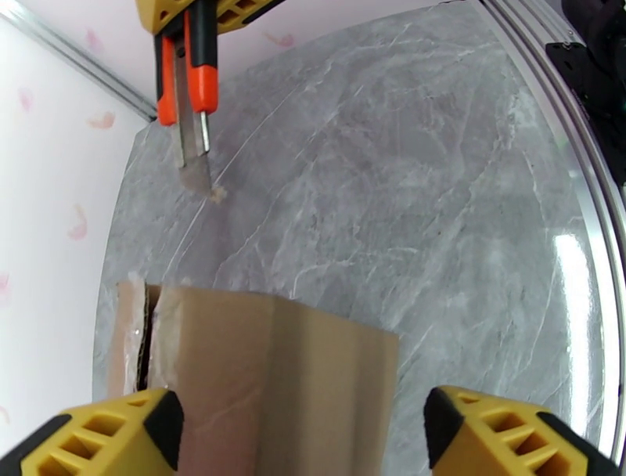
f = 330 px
how far apart the surface at column 557, row 138 and the surface at column 458, row 434
Give it in centimeters. Roughly is fine.
30
Give me the depth of the surface at column 320, row 114. Give it in centimeters. Roughly is fine.
38
What's the length of the vector from the surface at column 408, row 32 to the surface at column 469, row 410, in centimeters? Roughly is fine.
45
Which one is farther, camera-wise: the surface at column 120, row 171 or the surface at column 458, row 434?
surface at column 120, row 171
What is the direct line distance between the surface at column 120, row 171 and the surface at column 320, row 114, in centimeters? Roughly is fine.
45
please estimate depth for the surface at column 557, row 138
Give it in centimeters. Roughly is fine.
23
